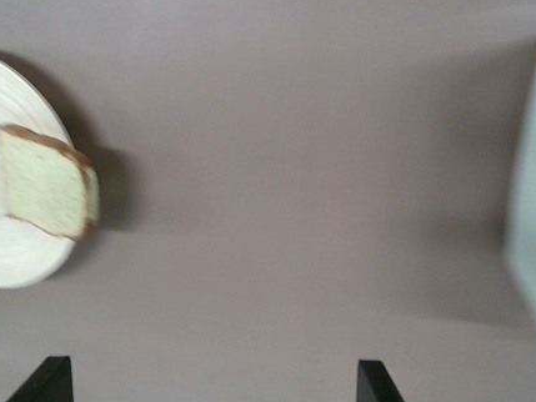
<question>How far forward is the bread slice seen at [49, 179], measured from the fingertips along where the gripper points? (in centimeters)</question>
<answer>about 38.0 cm</answer>
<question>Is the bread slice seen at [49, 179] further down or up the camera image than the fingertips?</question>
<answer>up</answer>
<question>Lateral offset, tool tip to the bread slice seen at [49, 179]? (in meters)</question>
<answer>0.209 m left</answer>
